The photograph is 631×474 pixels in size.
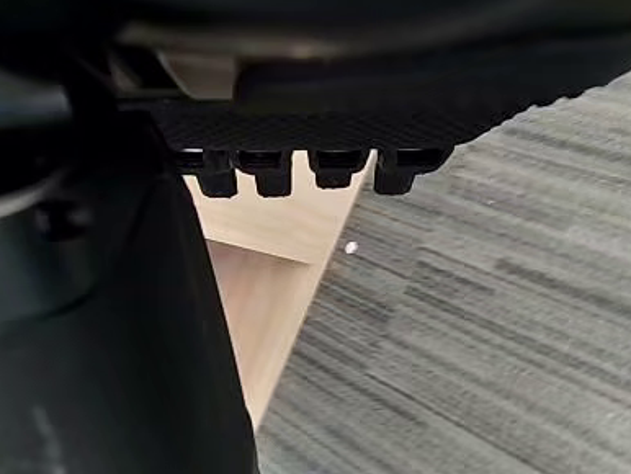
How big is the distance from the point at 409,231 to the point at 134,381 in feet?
2.009

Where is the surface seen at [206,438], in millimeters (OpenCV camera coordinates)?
(-16, 29, 68)

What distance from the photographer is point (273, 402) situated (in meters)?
0.706

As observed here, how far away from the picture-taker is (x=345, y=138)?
78mm

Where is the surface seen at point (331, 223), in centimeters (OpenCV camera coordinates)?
(2.1, -1.7, 67.1)

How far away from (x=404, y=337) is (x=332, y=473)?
214 mm

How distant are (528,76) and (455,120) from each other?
0.012m

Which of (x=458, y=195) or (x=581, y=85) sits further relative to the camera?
(x=458, y=195)

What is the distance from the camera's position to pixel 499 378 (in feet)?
1.847

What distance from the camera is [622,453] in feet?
1.608

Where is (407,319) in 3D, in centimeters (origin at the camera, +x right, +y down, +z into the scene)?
(11.9, 10.7, 63.1)

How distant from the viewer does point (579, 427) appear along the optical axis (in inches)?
20.23

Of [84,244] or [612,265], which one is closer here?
[84,244]

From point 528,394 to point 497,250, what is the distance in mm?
171

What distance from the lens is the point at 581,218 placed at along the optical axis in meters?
0.554

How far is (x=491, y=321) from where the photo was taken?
58.0 centimetres

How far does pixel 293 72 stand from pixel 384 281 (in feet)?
1.999

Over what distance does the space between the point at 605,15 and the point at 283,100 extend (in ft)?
0.119

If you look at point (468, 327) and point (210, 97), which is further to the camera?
point (468, 327)

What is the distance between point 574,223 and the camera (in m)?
0.556

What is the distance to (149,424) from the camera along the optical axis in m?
0.060
